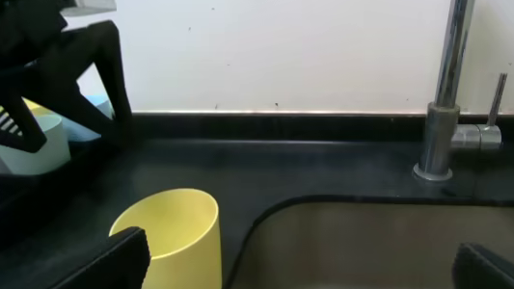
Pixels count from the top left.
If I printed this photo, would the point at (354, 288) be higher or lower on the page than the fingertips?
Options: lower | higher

lower

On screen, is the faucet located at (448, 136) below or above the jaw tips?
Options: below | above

above

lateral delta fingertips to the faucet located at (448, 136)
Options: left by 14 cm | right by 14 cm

right by 14 cm

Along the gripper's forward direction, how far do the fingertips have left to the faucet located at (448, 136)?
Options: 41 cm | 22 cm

22 cm

